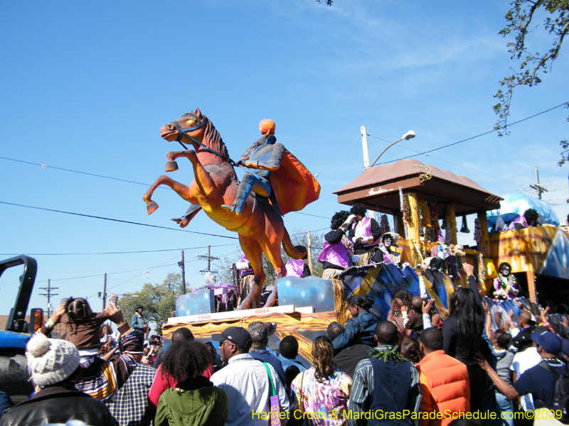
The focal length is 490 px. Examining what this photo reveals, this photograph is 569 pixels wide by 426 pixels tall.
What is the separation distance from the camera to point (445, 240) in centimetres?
1227

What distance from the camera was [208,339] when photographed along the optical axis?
771cm

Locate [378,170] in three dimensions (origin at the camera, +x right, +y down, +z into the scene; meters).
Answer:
(2.29, -1.03, 11.81)

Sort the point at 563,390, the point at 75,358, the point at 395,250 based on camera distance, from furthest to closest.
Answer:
the point at 395,250 > the point at 563,390 > the point at 75,358

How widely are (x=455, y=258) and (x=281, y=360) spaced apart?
7.95 metres

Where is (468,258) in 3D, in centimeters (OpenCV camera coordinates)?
(464, 114, 1227)

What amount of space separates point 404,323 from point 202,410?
297cm

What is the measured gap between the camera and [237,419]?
336 cm

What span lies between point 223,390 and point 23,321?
109 inches

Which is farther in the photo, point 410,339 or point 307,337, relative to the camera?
point 307,337

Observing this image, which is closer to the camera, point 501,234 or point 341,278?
point 341,278

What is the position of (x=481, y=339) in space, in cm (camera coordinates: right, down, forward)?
(160, 103, 396)

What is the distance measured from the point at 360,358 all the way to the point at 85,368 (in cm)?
229

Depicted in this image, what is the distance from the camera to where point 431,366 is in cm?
358

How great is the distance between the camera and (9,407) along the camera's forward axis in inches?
112

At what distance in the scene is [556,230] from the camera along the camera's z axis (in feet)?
45.8

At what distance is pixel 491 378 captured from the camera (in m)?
3.75

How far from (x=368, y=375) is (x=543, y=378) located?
1916mm

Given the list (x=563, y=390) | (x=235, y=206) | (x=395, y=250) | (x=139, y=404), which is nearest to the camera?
(x=139, y=404)

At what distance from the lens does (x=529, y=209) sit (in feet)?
47.3

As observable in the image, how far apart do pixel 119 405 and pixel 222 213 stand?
433 cm

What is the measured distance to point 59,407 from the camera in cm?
230

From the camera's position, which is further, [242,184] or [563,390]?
[242,184]
